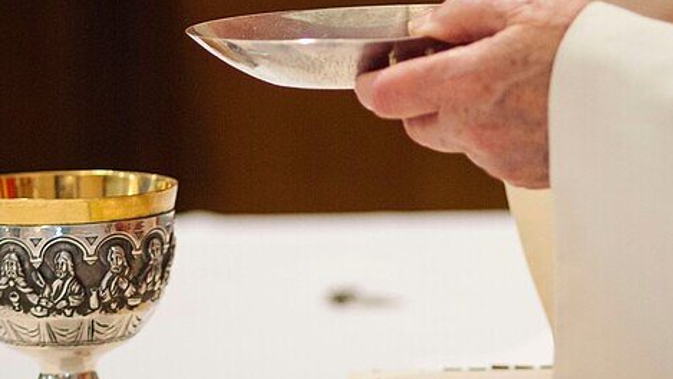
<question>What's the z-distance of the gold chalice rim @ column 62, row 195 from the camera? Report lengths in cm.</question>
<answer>139.8 cm.</answer>
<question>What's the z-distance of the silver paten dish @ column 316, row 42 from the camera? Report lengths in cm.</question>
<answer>125.6 cm.</answer>
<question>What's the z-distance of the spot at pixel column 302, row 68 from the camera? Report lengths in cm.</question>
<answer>128.5 cm.</answer>
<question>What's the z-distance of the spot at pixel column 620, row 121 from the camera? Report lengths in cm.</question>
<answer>122.6 cm.</answer>
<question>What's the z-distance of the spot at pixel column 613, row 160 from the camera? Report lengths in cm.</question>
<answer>122.7 cm.</answer>
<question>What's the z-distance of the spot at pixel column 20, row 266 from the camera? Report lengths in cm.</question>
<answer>128.9 cm.</answer>
